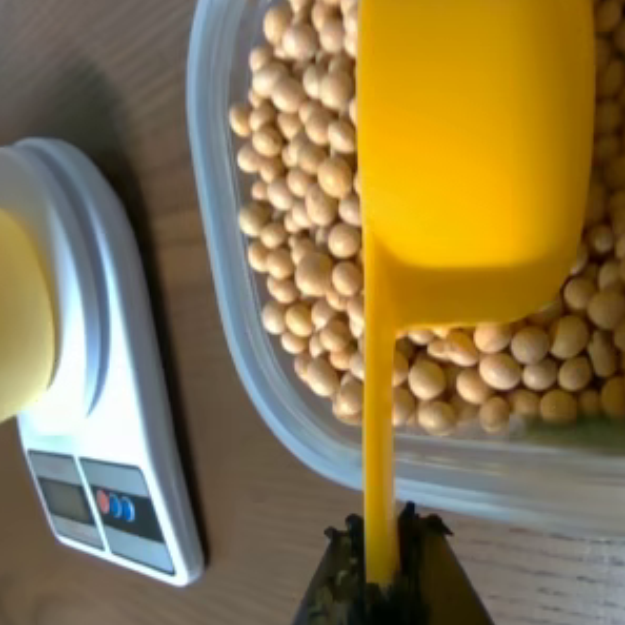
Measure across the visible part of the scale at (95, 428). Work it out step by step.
Physical size ≈ 21.6 cm
Opposite edges: (34, 140), (129, 569)
Apparent size = √((129 - 34)² + (569 - 140)²) = 439 px
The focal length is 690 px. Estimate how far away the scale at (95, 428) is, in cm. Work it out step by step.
Depth = focal length · physical size / apparent size = 690 · 21.6 / 439 = 33.9 cm
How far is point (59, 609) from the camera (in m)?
0.474
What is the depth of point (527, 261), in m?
0.099
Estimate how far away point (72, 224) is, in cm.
29.2
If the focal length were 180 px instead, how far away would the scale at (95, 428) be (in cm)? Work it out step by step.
Depth = focal length · physical size / apparent size = 180 · 21.6 / 439 = 8.9 cm
